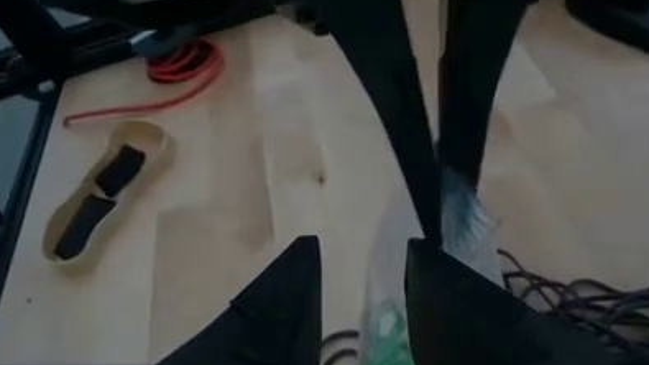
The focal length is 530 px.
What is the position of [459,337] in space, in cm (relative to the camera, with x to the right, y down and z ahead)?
(1.8, 2.1, 7.3)

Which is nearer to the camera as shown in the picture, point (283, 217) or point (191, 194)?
point (283, 217)

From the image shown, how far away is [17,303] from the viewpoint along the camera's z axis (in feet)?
1.197

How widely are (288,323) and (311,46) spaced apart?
0.441 meters

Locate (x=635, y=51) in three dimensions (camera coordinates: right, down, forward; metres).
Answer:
(0.225, -0.095, 0.391)

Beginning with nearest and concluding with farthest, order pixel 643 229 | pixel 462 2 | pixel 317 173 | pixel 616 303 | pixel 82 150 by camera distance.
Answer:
pixel 462 2 < pixel 616 303 < pixel 643 229 < pixel 317 173 < pixel 82 150

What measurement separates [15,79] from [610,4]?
1.837ft

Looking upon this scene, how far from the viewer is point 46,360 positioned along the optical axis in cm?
32.9

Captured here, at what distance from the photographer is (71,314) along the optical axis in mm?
348

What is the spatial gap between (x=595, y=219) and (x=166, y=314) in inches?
10.33

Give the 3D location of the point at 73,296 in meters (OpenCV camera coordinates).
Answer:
(-0.172, 0.078, 0.357)

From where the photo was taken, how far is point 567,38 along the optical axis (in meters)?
0.418

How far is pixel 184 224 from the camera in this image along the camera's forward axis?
379 mm

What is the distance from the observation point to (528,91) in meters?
0.390

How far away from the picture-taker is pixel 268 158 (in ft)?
1.323

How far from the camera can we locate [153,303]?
340 millimetres

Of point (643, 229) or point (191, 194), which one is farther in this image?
point (191, 194)

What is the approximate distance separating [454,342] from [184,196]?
34.4 cm

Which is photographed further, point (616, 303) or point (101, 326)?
point (101, 326)

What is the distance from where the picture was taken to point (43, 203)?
0.430 meters

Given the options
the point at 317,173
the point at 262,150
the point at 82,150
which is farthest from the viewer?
the point at 82,150

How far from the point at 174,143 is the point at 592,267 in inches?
12.47

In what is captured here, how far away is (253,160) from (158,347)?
0.501 ft
